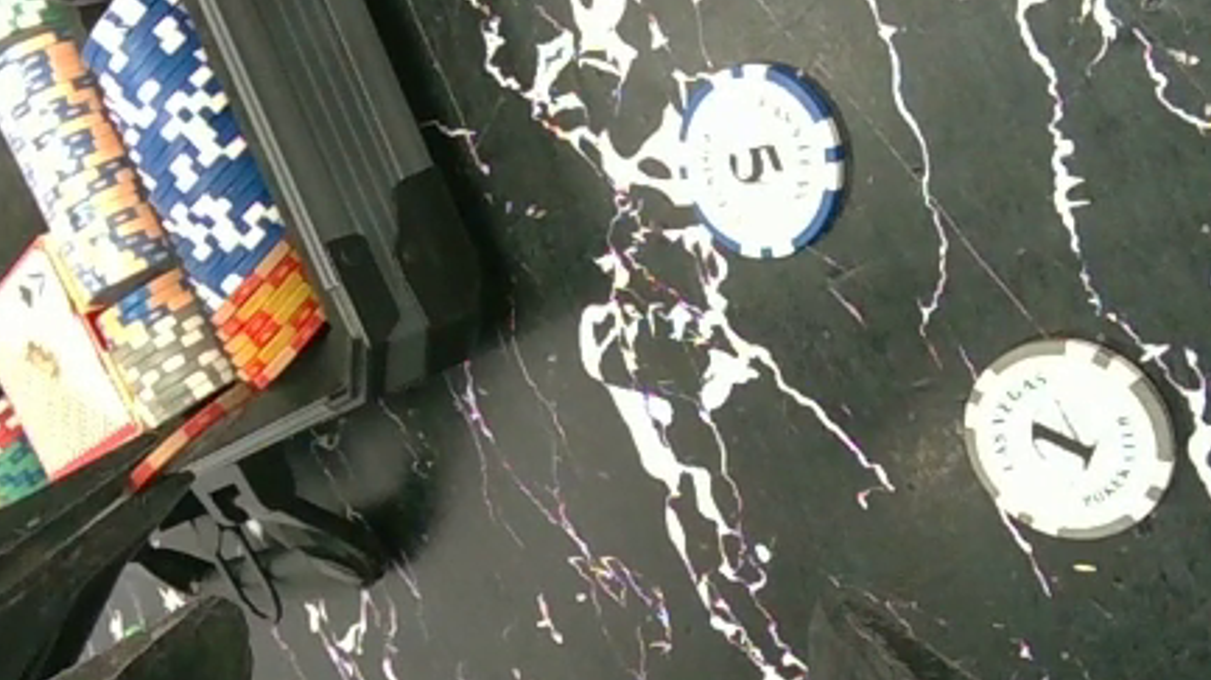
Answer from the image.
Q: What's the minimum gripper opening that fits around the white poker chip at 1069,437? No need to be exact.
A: 4 cm.
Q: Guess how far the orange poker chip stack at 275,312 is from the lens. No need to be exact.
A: 29 cm.
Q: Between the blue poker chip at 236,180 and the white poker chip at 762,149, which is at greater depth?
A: The blue poker chip.
